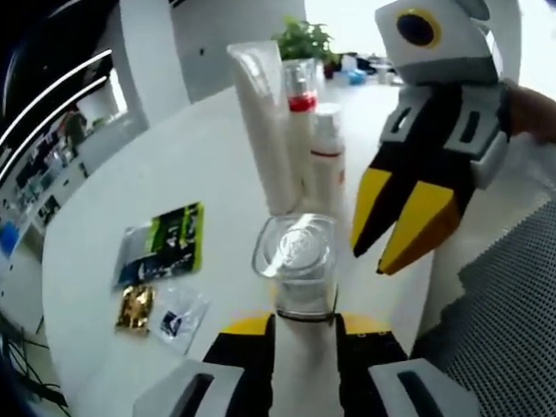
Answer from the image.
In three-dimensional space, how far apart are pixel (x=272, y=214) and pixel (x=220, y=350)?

Measured in 3D, the distance from pixel (x=272, y=214) to pixel (x=220, y=350) is 0.152 m.

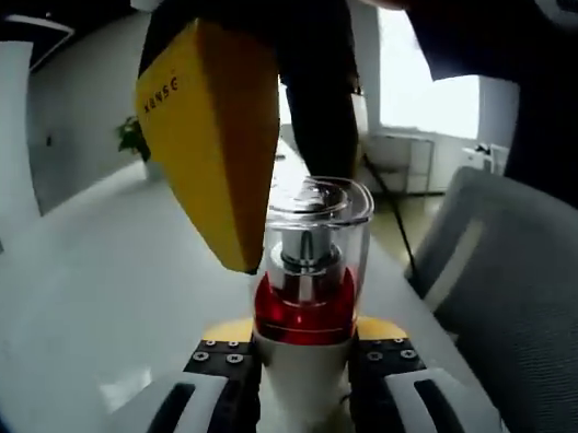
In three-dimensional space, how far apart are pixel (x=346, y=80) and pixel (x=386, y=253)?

Measured in 3D, the distance from pixel (x=346, y=80) to pixel (x=386, y=253) is 0.296 m.

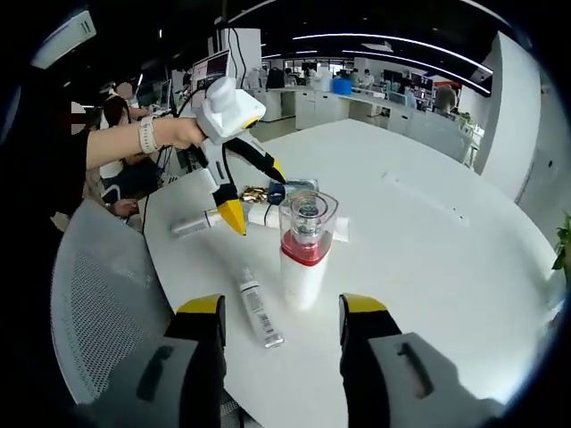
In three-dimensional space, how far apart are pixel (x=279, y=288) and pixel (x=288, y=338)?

Measured in 3D, the distance from pixel (x=279, y=288) to pixel (x=288, y=338) is 0.076 m.

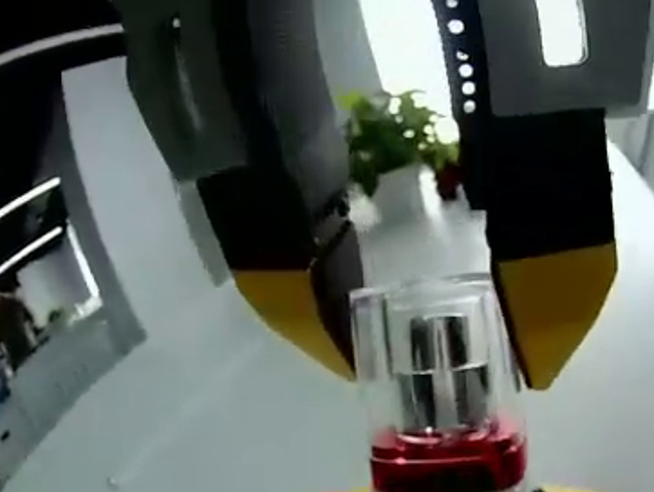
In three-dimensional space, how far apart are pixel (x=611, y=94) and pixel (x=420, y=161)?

Measured in 3D, the distance from pixel (x=611, y=94) to pixel (x=420, y=161) is 0.932 m.

